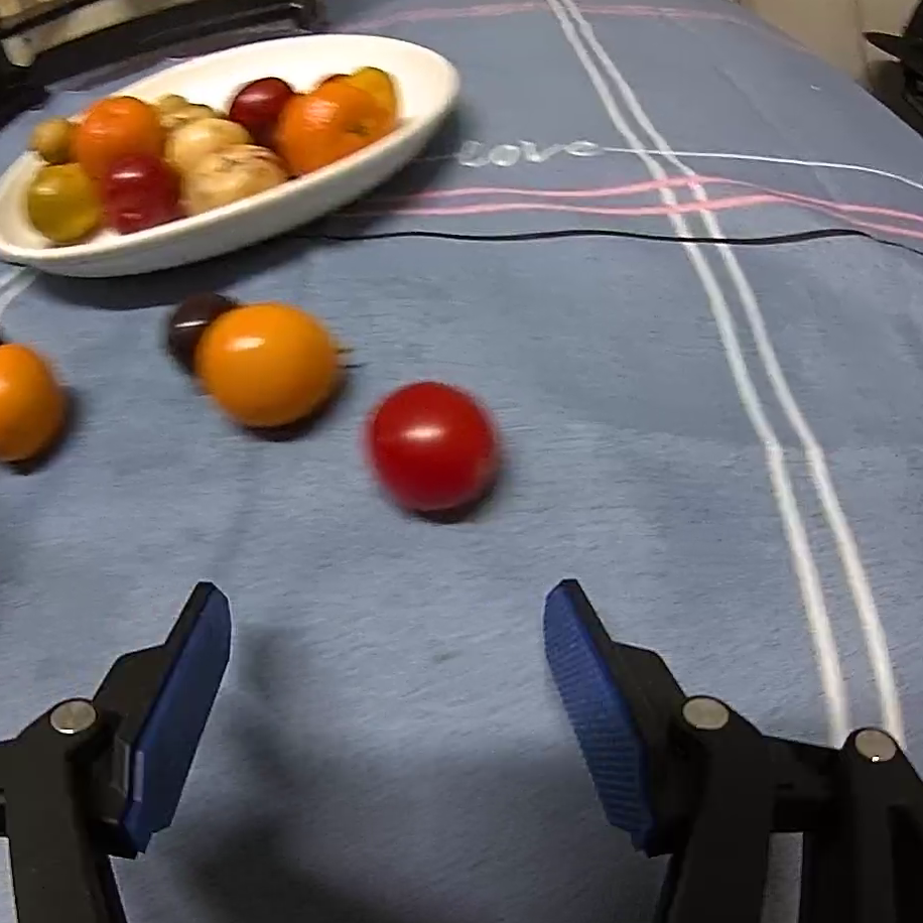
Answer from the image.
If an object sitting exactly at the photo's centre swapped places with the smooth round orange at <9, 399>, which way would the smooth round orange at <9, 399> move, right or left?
right
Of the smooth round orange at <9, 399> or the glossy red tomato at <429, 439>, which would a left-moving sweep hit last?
the smooth round orange
